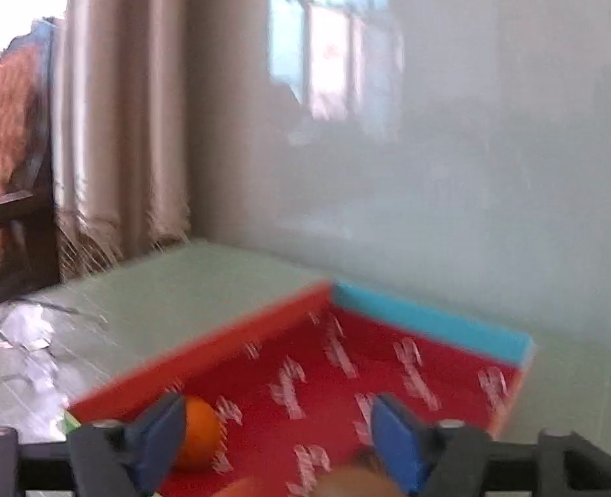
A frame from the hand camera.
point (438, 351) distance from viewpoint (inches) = 14
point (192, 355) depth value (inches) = 11
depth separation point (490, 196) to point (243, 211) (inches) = 9
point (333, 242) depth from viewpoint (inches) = 25
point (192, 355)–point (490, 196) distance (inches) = 14
